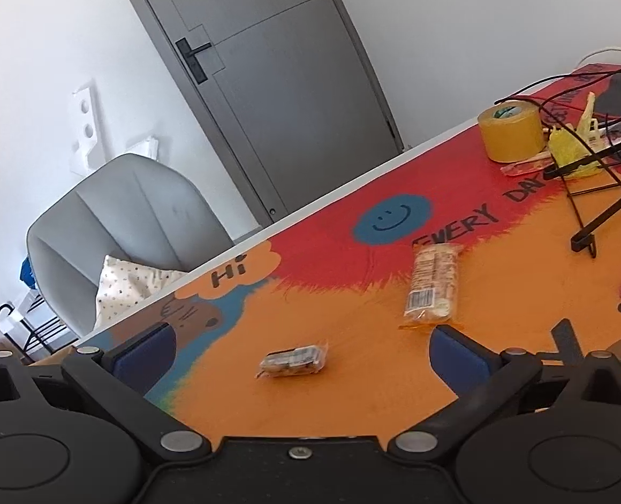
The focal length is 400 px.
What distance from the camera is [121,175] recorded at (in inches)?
36.48

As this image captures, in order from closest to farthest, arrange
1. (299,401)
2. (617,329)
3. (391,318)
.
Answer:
(617,329) < (299,401) < (391,318)

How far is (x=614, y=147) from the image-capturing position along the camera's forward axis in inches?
12.94

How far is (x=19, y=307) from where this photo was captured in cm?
171.0

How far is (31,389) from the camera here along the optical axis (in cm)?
6.5

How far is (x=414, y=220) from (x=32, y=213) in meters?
2.084

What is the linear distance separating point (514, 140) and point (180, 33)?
5.463 feet

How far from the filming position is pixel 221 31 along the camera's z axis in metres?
1.604

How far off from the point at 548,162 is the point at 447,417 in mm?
427

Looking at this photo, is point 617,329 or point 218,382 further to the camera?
point 218,382

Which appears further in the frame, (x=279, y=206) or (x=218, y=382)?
(x=279, y=206)

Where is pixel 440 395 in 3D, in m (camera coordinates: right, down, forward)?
(0.090, 0.100, 0.255)

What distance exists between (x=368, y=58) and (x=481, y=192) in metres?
1.642

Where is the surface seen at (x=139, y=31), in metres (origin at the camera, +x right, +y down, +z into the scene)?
(-0.781, -1.005, 1.511)

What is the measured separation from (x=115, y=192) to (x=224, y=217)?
3.698 feet

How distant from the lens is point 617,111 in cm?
39.1

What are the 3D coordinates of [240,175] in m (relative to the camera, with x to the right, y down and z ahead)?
(-0.350, -0.381, 1.949)

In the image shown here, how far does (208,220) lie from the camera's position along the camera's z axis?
0.963 meters

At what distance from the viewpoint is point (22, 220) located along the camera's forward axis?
1753 millimetres

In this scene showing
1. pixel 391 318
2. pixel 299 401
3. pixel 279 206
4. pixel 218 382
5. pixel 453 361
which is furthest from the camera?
pixel 279 206

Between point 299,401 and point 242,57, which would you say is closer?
point 299,401

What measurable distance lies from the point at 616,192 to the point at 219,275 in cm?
48.4

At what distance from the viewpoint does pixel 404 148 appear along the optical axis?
80.80 inches
